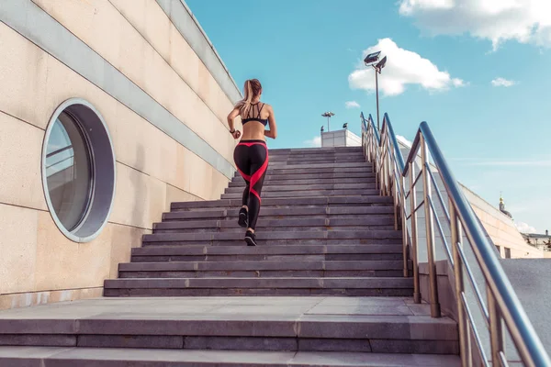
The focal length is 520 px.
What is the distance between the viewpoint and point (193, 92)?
9.35 m

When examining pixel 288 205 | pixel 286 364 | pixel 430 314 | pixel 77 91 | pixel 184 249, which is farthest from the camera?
pixel 288 205

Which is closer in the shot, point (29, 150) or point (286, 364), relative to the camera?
point (286, 364)

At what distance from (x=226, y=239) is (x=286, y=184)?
3.54 m

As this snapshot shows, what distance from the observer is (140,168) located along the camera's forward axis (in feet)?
22.9

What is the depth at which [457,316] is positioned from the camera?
3.01 m

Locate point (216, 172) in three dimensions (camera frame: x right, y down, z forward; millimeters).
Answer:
(-1217, -236, 10664)

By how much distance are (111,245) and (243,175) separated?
1.75 meters

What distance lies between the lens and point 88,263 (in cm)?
549

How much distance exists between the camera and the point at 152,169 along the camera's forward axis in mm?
7391

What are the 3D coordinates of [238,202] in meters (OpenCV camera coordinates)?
(-0.56, 0.28, 7.78)

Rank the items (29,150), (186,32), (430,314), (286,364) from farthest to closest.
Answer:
(186,32) > (29,150) > (430,314) > (286,364)

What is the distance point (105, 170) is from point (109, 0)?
2038 millimetres

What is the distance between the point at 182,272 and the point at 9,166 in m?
2.30

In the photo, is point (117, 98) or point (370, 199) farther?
point (370, 199)

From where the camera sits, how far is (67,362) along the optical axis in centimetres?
304

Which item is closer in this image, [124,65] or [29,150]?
[29,150]

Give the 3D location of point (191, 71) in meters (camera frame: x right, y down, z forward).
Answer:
(-1.51, -2.02, 9.31)

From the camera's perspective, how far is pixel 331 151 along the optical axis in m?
12.9

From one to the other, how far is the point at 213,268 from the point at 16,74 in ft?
9.20

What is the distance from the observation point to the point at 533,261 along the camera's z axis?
332cm

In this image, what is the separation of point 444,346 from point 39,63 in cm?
416

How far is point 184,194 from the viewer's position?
8.77 meters
